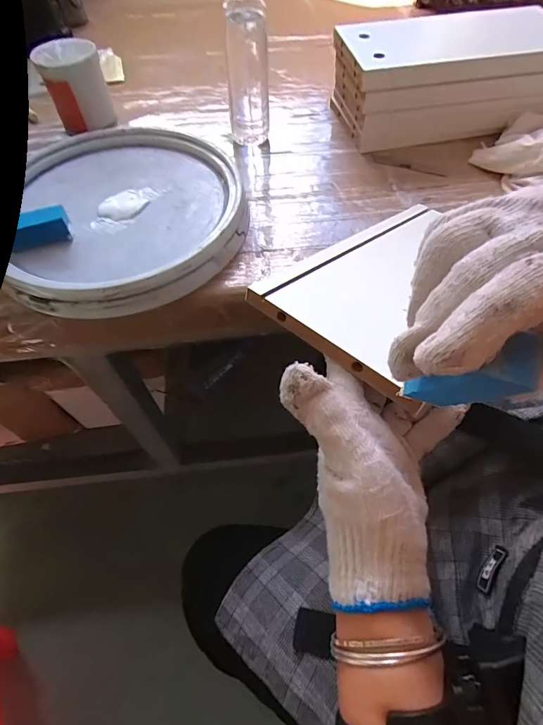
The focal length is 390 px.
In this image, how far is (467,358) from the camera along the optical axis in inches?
5.62

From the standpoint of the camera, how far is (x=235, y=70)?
511 millimetres

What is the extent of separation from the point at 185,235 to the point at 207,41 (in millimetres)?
616

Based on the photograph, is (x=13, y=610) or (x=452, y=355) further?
(x=13, y=610)

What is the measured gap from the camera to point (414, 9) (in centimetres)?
90.2

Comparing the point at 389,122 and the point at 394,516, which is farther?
the point at 389,122

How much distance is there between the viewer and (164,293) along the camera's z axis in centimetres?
40.0

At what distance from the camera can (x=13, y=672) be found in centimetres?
81.2

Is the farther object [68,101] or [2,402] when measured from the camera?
[2,402]

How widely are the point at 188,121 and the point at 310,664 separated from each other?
731mm

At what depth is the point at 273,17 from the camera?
995 millimetres

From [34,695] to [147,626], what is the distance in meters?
0.235

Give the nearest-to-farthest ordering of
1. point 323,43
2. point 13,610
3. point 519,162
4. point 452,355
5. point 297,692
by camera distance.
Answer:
point 452,355
point 297,692
point 519,162
point 323,43
point 13,610

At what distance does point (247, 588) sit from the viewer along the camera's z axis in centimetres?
39.3

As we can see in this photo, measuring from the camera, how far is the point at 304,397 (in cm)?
20.5

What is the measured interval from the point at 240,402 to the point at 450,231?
108.0 centimetres

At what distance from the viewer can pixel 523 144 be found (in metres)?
0.485

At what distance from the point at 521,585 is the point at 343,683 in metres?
0.159

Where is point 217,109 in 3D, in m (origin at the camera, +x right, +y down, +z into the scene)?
(-0.088, -0.411, 0.639)

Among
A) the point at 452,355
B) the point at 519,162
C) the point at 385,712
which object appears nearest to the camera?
the point at 452,355

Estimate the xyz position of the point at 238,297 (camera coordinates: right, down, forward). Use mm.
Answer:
(-35, -69, 417)

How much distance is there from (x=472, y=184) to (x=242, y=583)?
548mm

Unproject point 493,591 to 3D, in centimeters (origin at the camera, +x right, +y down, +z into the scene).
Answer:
(16.8, 17.4, 29.8)
